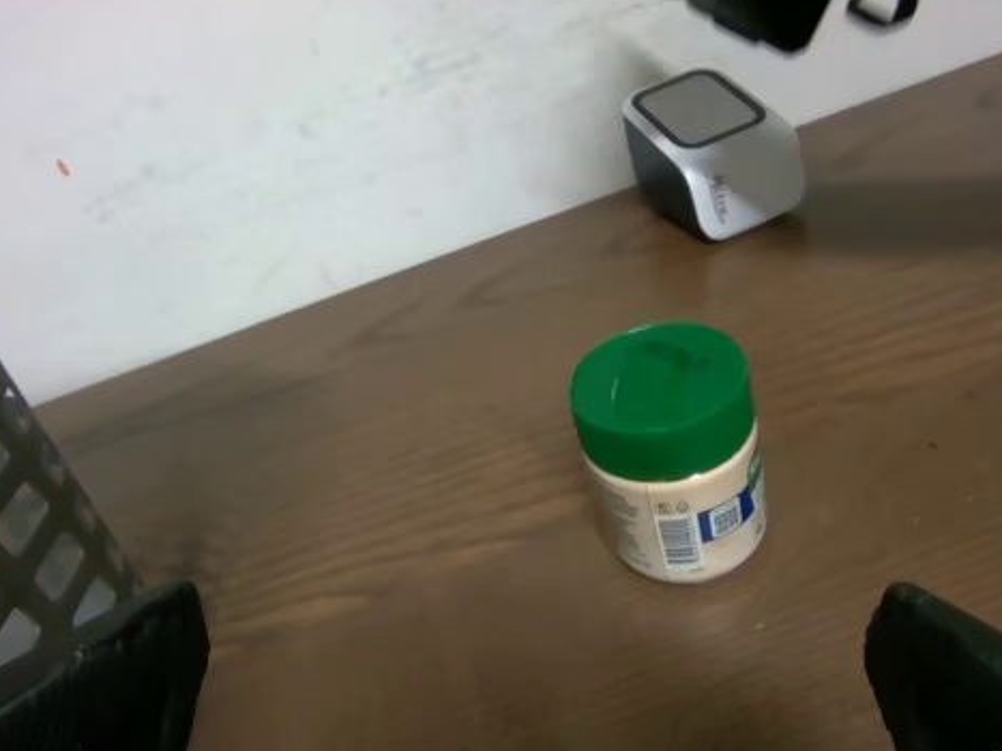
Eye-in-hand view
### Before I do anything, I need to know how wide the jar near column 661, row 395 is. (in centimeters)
Approximately 6.1 cm.

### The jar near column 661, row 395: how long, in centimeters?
Approximately 10.0 cm.

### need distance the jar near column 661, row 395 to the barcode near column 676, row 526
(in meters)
Approximately 0.050 m.

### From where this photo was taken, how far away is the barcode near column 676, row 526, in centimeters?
Approximately 25.6 cm.

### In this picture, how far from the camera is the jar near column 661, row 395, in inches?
Approximately 9.7 in.

